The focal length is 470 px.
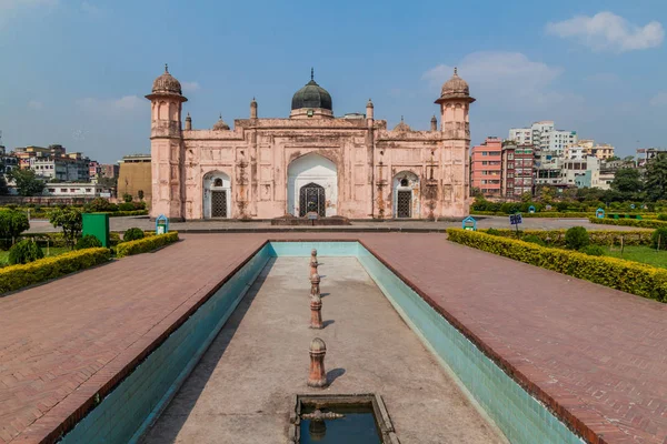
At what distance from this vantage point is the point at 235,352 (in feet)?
21.0

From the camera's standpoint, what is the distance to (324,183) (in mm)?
28812

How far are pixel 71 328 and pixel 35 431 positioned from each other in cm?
295

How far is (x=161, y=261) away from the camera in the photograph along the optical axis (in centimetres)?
1156

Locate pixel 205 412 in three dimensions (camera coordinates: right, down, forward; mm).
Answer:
(-1260, 1871, 4629)

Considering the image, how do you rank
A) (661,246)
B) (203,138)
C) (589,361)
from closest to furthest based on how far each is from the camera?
(589,361) < (661,246) < (203,138)

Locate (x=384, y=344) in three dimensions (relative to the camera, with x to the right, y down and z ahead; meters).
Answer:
(0.72, 1.76, 6.75)

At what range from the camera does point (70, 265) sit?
9938 mm

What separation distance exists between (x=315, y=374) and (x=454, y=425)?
4.95ft

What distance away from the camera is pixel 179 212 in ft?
90.5

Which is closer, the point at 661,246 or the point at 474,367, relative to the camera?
the point at 474,367

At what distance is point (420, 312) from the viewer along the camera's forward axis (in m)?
7.49

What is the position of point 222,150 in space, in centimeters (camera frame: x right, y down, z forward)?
(-657, -426, 2800)

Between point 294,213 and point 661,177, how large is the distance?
45881mm

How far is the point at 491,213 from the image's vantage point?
37625 mm

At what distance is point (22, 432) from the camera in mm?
3115

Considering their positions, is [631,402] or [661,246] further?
[661,246]

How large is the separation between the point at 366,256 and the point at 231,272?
5.69 m

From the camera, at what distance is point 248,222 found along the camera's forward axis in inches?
1052

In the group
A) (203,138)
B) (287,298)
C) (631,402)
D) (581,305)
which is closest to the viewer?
(631,402)

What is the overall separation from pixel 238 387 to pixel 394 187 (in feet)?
80.4

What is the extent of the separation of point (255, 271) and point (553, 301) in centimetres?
743

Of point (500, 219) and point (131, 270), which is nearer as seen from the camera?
point (131, 270)
